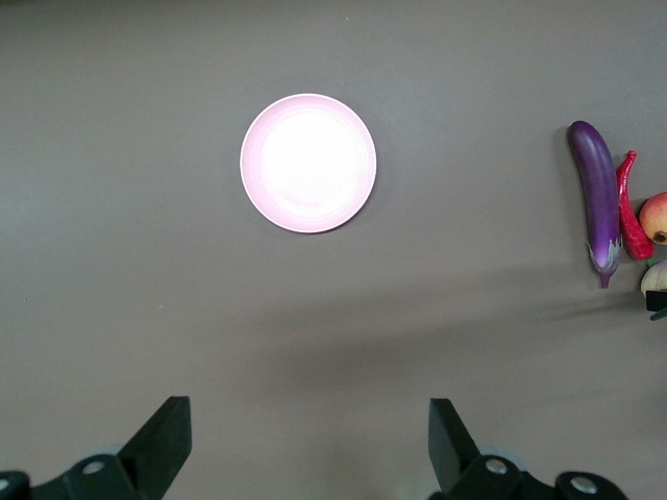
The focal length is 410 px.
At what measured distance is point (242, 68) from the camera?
591 mm

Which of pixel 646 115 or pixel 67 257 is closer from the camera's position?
pixel 646 115

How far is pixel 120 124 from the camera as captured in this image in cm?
60.7

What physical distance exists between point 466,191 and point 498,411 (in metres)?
0.36

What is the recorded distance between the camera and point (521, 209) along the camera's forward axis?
60.5 cm

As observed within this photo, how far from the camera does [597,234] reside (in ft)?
1.89

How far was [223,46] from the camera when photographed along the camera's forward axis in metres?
0.59

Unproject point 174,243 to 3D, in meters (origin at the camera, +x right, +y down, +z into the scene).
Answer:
(-0.253, -0.018, 0.629)

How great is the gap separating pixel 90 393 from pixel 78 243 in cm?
25.1

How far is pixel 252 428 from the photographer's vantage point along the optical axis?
0.67m

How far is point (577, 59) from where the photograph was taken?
0.57m

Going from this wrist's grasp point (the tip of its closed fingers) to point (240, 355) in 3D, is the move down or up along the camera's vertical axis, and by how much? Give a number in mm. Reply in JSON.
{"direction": "down", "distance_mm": 101}

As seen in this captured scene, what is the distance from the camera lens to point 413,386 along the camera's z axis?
646 millimetres

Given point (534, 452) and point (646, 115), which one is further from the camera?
point (534, 452)

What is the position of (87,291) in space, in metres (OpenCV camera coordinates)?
(-0.401, 0.059, 0.644)

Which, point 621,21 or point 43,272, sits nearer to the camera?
point 621,21

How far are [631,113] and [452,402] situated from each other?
51.0 centimetres

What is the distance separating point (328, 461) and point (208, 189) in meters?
0.48

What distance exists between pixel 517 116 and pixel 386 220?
24.4 centimetres

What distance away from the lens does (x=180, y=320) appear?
2.117ft

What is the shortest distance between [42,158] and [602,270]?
86.3cm

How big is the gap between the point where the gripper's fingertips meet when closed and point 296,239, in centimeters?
46.9

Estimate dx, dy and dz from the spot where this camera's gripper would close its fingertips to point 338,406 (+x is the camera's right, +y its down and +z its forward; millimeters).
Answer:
(13, 186, 491)

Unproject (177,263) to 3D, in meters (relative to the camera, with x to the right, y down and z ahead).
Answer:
(-0.250, 0.013, 0.633)

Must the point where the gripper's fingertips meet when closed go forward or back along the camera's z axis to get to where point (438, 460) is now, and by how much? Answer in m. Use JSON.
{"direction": "back", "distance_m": 0.031}
